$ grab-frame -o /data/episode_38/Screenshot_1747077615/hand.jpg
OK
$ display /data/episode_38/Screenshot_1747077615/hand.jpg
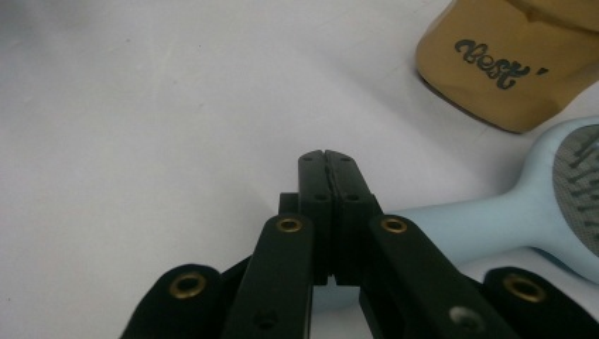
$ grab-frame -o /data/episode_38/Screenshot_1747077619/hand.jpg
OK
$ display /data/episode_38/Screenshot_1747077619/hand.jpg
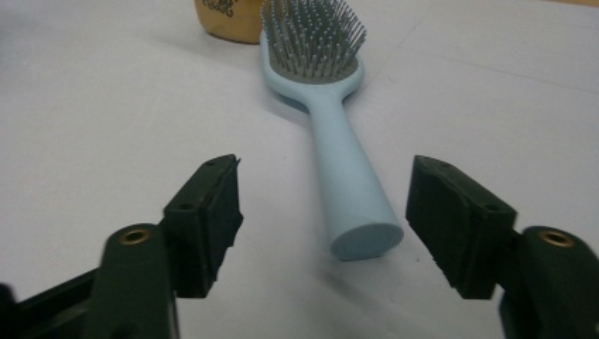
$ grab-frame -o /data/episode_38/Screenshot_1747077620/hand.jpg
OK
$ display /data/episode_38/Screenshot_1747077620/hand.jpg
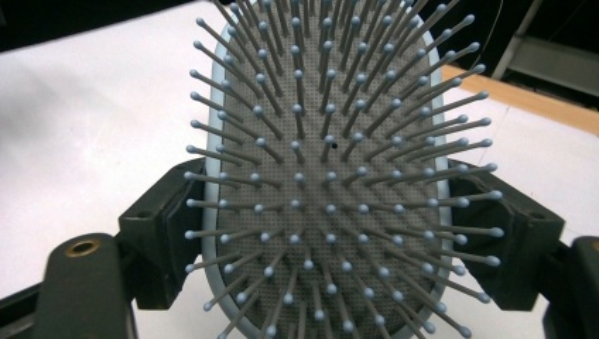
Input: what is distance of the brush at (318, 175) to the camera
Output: 83mm
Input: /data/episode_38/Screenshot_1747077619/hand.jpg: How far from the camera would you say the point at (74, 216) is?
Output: 161mm
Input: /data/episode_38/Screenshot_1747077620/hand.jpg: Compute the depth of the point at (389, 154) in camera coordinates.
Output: 85mm
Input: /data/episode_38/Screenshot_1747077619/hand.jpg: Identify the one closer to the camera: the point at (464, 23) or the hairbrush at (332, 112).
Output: The hairbrush at (332, 112)
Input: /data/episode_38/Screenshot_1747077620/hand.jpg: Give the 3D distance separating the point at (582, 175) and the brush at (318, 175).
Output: 287mm
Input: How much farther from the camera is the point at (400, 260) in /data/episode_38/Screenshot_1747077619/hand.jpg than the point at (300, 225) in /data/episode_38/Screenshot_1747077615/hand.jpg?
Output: 64mm
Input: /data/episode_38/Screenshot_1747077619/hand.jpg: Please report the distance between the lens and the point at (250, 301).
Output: 128mm
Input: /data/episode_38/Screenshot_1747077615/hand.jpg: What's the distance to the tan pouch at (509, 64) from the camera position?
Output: 135mm
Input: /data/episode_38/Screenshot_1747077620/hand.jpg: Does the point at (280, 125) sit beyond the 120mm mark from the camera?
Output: No
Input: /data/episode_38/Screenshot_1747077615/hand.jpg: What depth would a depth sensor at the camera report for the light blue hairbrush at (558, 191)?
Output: 118mm
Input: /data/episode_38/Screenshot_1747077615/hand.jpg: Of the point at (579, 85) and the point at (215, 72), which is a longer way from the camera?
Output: The point at (215, 72)
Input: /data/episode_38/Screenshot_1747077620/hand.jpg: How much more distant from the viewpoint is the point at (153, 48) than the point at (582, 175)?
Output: 147mm
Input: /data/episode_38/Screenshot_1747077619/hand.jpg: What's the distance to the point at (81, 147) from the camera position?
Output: 196mm
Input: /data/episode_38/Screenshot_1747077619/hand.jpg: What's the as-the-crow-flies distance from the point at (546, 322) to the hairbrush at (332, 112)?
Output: 135mm
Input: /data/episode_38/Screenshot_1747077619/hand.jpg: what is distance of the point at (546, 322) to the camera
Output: 52mm
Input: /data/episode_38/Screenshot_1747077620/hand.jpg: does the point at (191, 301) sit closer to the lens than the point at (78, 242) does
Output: No
